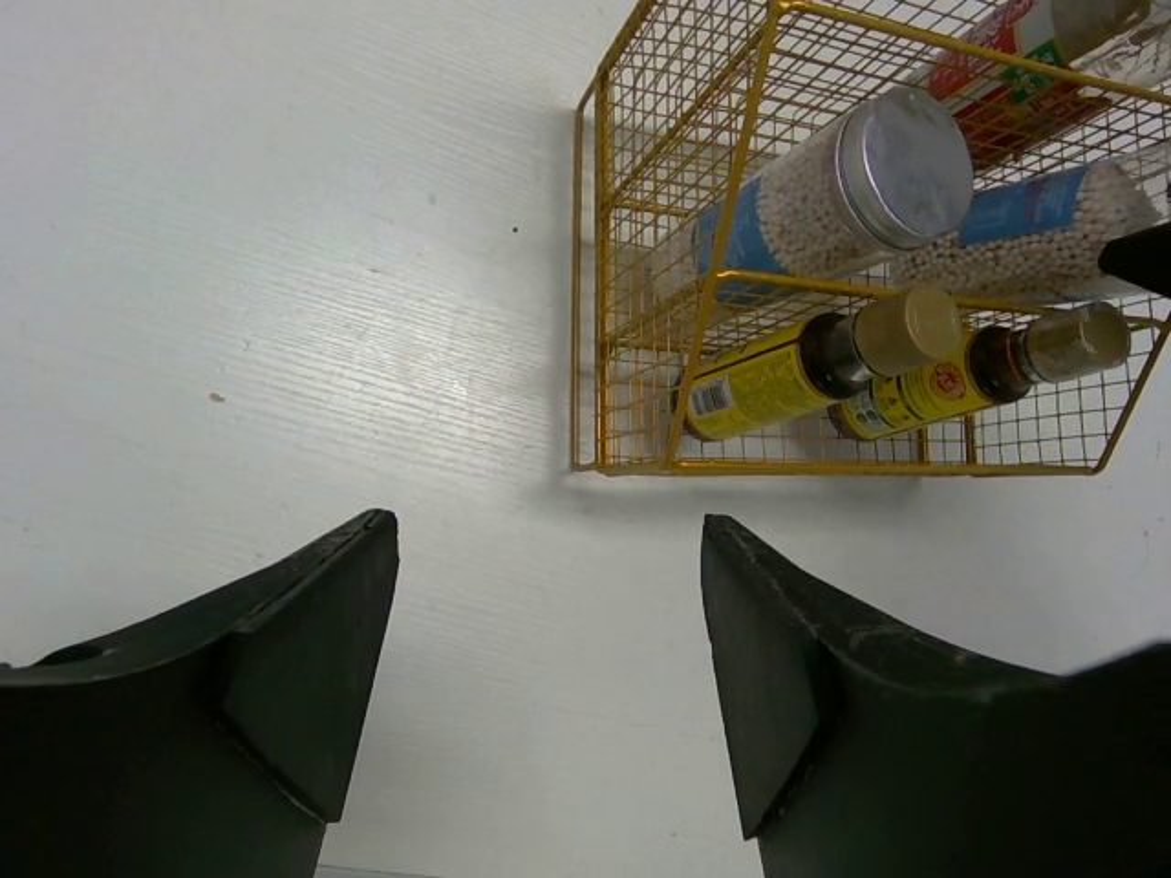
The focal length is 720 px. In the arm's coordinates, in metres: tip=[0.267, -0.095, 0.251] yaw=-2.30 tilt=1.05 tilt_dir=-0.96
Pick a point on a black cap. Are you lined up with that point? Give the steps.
Black cap: at (1137, 256)
Where the gripper would land if lowered vertically: (394, 531)
Gap right in the picture ≈ 0.249 m
Gap up in the picture ≈ 0.106 m
Picture right, in the arm's axes = (cos(yaw), sin(yaw)) = (cos(-2.30), sin(-2.30)) = (-0.666, -0.746)
Picture up, in the arm's axes = (-sin(yaw), cos(yaw)) = (0.746, -0.666)
Move = gap right × picture right + gap up × picture up = 0.249 × (-0.666, -0.746) + 0.106 × (0.746, -0.666) = (-0.087, -0.256) m
Target = tip + move = (0.267, -0.095) + (-0.087, -0.256) = (0.180, -0.351) m
Distance to move = √((-0.087)² + (-0.256)²) = 0.270 m
Lined up (within 0.02 m)? 0.270 ≥ 0.02, so no
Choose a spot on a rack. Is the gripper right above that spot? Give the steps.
Rack: at (718, 86)
Where the gripper would land if lowered vertically: (394, 531)
Gap right in the picture ≈ 0.092 m
Gap up in the picture ≈ 0.167 m
Picture right, in the arm's axes = (cos(yaw), sin(yaw)) = (cos(-2.30), sin(-2.30)) = (-0.666, -0.746)
Picture up, in the arm's axes = (-sin(yaw), cos(yaw)) = (0.746, -0.666)
Move = gap right × picture right + gap up × picture up = 0.092 × (-0.666, -0.746) + 0.167 × (0.746, -0.666) = (0.063, -0.180) m
Target = tip + move = (0.267, -0.095) + (0.063, -0.180) = (0.330, -0.275) m
Distance to move = √(0.063² + (-0.180)²) = 0.191 m
Lined up (within 0.02 m)? 0.191 ≥ 0.02, so no
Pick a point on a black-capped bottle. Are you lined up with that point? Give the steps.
Black-capped bottle: at (1067, 346)
Where the gripper would land if lowered vertically: (394, 531)
Gap right in the picture ≈ 0.238 m
Gap up in the picture ≈ 0.074 m
Picture right, in the arm's axes = (cos(yaw), sin(yaw)) = (cos(-2.30), sin(-2.30)) = (-0.666, -0.746)
Picture up, in the arm's axes = (-sin(yaw), cos(yaw)) = (0.746, -0.666)
Move = gap right × picture right + gap up × picture up = 0.238 × (-0.666, -0.746) + 0.074 × (0.746, -0.666) = (-0.103, -0.227) m
Target = tip + move = (0.267, -0.095) + (-0.103, -0.227) = (0.164, -0.322) m
Distance to move = √((-0.103)² + (-0.227)²) = 0.249 m
Lined up (within 0.02 m)? 0.249 ≥ 0.02, so no
